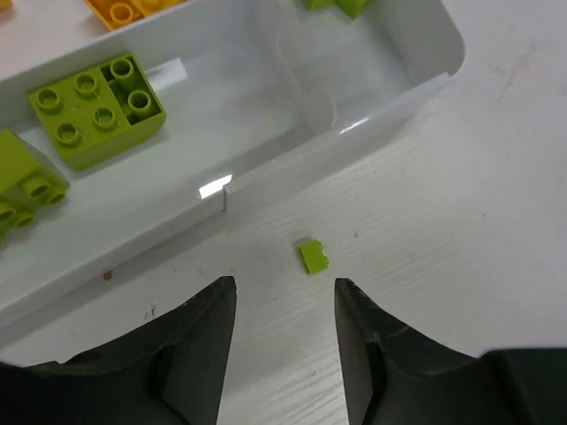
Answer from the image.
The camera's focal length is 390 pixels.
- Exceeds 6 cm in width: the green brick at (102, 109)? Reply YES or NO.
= NO.
